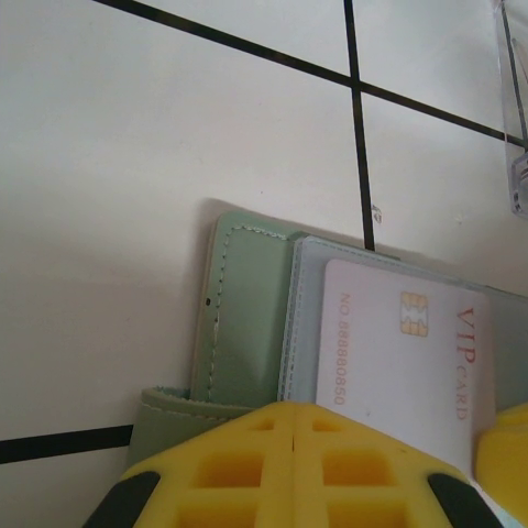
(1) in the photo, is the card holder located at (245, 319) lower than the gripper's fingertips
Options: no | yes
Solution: no
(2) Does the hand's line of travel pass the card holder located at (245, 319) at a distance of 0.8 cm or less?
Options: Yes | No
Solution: No
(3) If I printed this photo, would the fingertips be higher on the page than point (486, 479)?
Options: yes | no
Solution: yes
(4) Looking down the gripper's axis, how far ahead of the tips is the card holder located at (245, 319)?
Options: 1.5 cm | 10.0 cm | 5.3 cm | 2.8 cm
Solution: 1.5 cm
